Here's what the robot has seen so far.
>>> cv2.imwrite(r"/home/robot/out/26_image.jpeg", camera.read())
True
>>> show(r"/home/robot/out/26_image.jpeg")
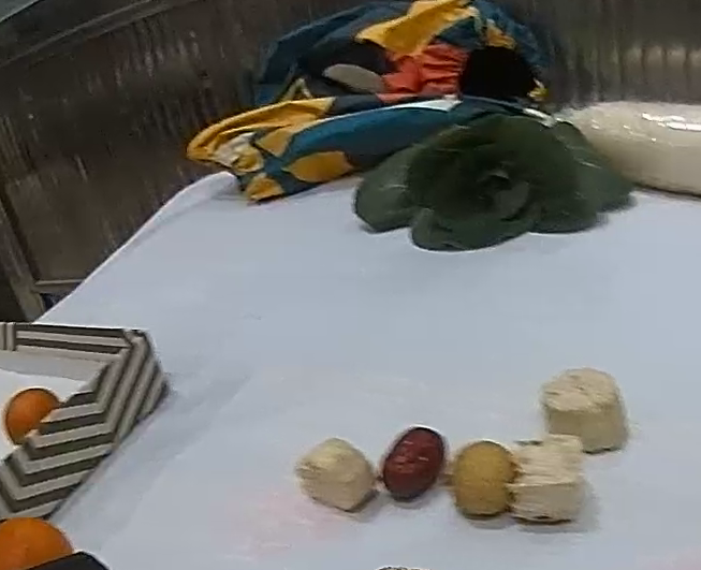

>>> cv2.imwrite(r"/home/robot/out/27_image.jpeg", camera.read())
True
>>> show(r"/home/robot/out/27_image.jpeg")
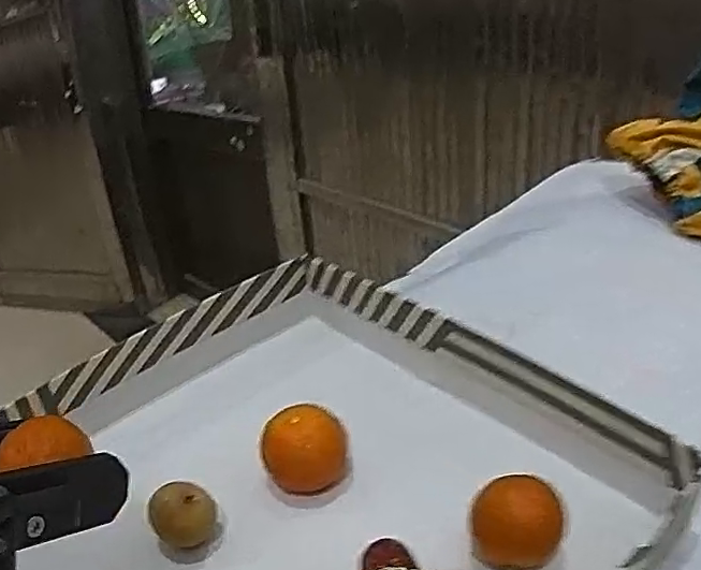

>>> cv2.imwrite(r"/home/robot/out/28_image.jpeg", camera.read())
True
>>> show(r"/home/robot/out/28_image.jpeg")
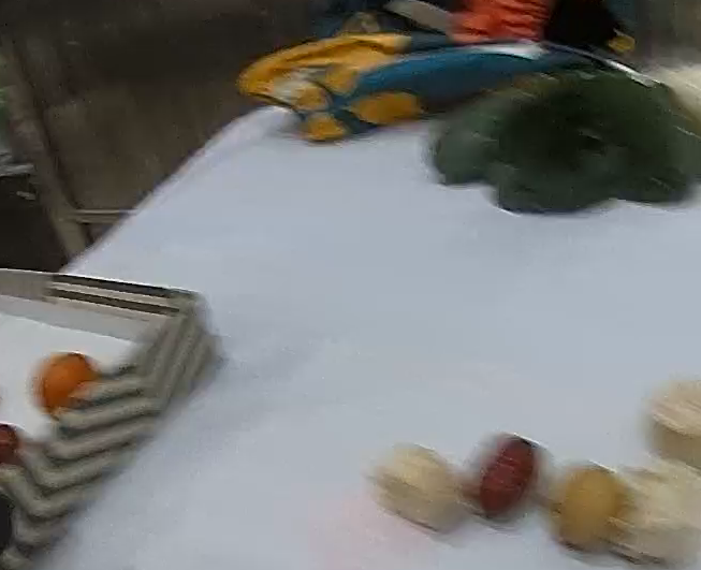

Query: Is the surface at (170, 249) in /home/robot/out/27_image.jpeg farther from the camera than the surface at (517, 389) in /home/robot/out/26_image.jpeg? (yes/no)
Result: yes
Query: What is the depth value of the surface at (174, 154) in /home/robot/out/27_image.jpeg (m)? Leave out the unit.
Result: 1.789
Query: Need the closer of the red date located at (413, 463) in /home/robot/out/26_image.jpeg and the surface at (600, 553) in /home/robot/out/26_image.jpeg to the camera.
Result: surface at (600, 553) in /home/robot/out/26_image.jpeg
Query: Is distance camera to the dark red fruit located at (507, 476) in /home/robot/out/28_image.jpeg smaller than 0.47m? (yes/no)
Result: yes
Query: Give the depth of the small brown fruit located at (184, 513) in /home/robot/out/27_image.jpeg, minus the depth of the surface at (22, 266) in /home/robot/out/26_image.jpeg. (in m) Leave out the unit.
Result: -1.014
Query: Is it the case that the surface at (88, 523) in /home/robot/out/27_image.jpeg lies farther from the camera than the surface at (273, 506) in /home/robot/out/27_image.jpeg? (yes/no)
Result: no
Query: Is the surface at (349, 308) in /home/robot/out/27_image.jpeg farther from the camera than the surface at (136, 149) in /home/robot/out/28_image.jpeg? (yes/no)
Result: no
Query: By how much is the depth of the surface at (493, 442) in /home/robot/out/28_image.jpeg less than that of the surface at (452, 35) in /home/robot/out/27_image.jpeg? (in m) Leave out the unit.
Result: 0.621
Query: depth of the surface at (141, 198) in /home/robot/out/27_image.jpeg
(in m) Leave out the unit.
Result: 1.927
